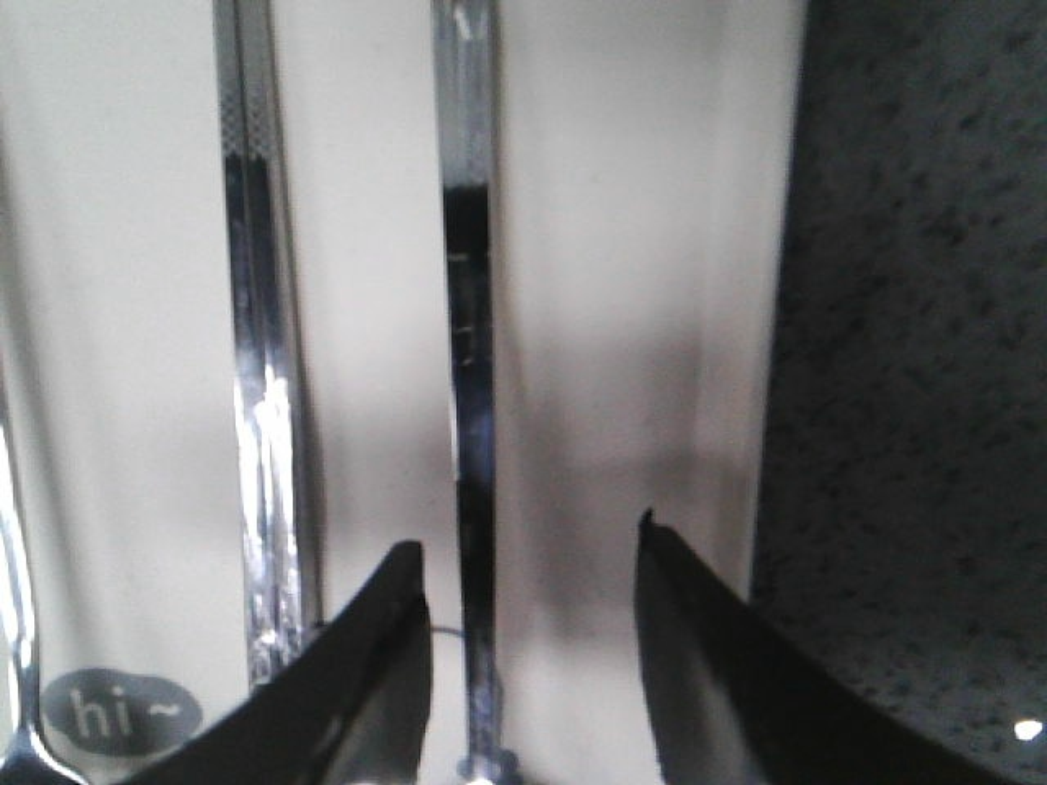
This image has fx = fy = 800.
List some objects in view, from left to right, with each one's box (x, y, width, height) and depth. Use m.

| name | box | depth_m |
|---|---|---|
| white tray | [0, 0, 803, 785] | 0.128 |
| silver metal utensil | [214, 0, 107, 687] | 0.146 |
| silver metal utensil | [434, 0, 80, 783] | 0.126 |

